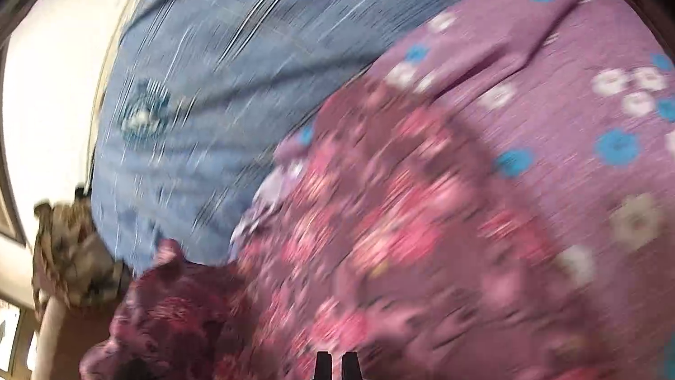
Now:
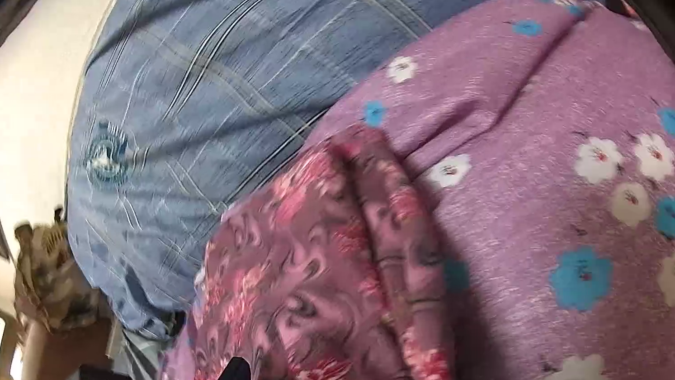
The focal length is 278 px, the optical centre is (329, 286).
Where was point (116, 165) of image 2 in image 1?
[155, 122]
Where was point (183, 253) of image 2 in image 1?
[221, 207]
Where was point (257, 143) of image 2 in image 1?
[309, 91]
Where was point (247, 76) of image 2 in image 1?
[301, 31]
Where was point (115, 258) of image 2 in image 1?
[144, 224]
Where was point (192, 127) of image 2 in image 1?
[244, 76]
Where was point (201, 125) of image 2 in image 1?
[253, 75]
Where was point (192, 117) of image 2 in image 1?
[244, 68]
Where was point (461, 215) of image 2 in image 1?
[515, 121]
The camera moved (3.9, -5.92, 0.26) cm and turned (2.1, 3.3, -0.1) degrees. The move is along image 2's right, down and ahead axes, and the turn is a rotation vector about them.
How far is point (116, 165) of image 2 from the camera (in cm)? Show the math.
Match in image 1: (155, 122)
Lens distortion: too large to triangulate
Depth by eye: about 29.9 cm
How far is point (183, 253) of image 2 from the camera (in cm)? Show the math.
Match in image 1: (221, 207)
Lens distortion: too large to triangulate
Depth by eye: about 40.1 cm
